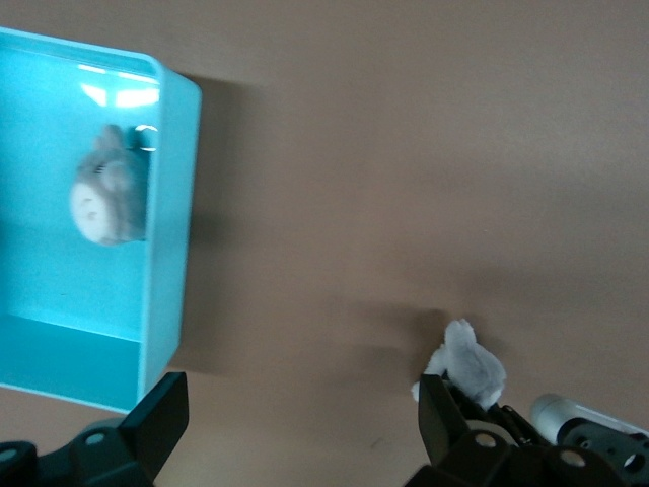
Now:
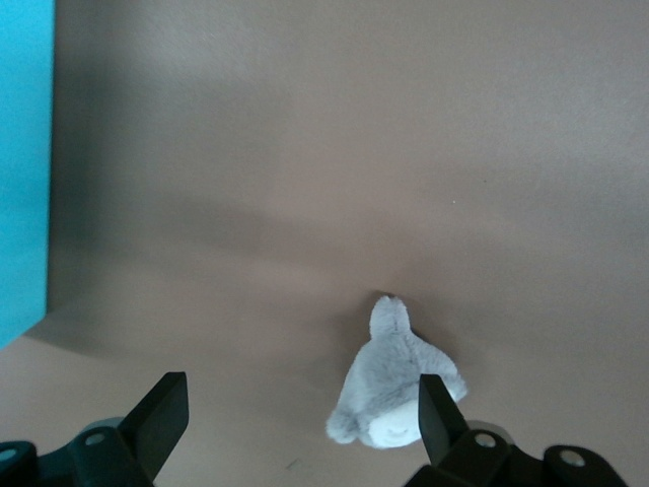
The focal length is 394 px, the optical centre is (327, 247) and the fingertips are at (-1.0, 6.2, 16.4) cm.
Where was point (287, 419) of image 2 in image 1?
[371, 407]
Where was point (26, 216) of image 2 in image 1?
[175, 253]
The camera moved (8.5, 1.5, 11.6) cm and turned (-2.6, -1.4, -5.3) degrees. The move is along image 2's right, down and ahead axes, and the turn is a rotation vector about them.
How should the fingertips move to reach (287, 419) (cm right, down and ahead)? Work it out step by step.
In image 1: (371, 407)
Lens distortion: small
With the camera's turn undone = (371, 407) rotated by (2.6, 1.4, 5.3) degrees = (366, 391)
Shift in x = 366 - 287 = 79 px
Pixels from centre = 366 - 327 = 39 px
Depth = (focal length * move right - pixels from centre * move ahead) / shift = (394 * 8.5 - 39 * 11.6) / 79 = (3349 - 452.4) / 79 = 2896.6 / 79 = 36.7 cm
Right of the camera = (x - centre x) * depth / focal length = (287 - 327) * 36.7 / 394 = -3.7 cm
Down from the camera = (y - centre y) * depth / focal length = (419 - 247) * 36.7 / 394 = 16.0 cm
Offset = (right, down, depth) - fingertips = (-3.7, 16.0, 36.7) - (-1.0, 6.2, 16.4) = (-2.7, 9.8, 20.3) cm
Between the fingers? no
